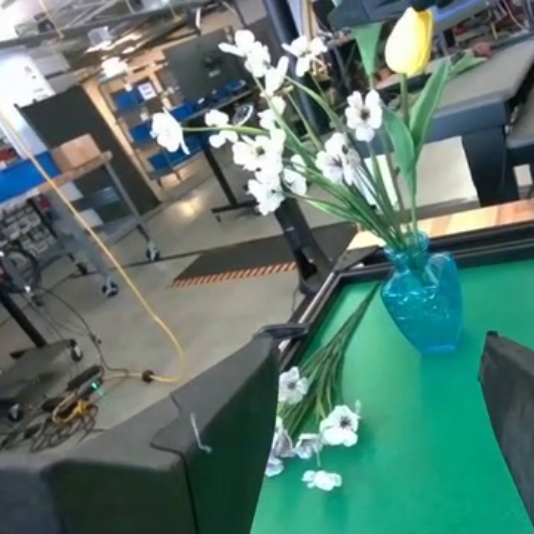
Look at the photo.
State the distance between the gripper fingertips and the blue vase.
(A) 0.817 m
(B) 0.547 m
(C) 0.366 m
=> (C) 0.366 m
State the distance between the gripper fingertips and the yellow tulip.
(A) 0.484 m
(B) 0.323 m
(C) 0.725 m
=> (B) 0.323 m
